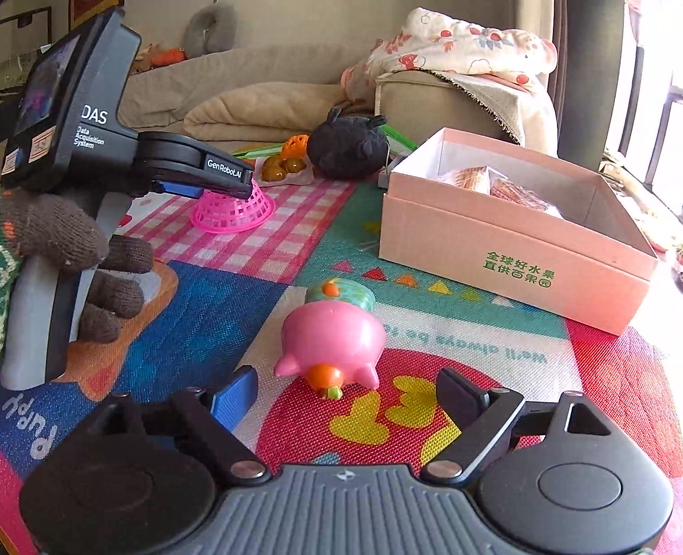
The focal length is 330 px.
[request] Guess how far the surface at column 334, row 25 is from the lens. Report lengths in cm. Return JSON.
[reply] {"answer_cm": 104.4}
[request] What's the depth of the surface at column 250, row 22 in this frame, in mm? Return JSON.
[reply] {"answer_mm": 1091}
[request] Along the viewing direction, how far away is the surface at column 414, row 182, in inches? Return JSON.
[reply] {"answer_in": 8.0}
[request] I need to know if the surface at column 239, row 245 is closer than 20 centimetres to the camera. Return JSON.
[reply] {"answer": false}
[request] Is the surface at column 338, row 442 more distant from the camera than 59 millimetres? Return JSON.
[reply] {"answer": true}
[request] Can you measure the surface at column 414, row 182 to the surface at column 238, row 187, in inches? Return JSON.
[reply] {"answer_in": 4.3}
